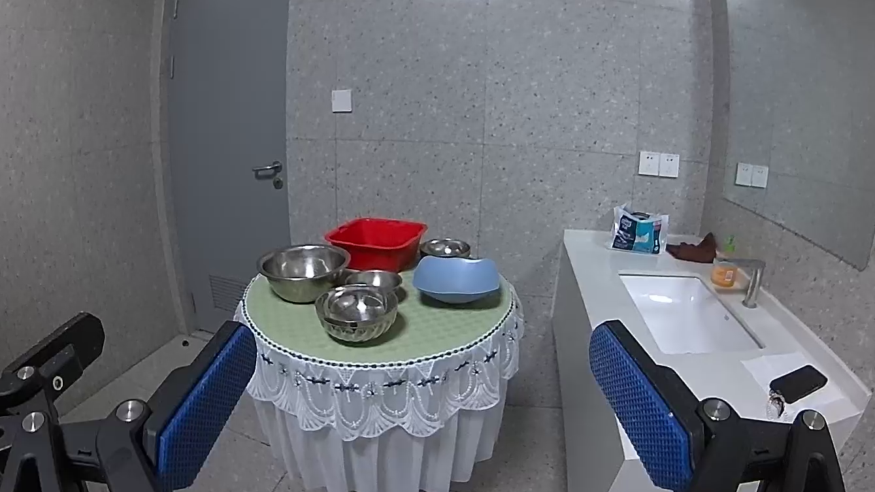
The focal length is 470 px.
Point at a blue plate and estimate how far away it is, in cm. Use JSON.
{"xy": [452, 280], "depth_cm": 88.9}
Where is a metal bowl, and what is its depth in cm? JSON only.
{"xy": [354, 313], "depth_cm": 73.2}
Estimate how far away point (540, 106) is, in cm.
155.6
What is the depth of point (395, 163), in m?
1.73
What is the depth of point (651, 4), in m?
1.35
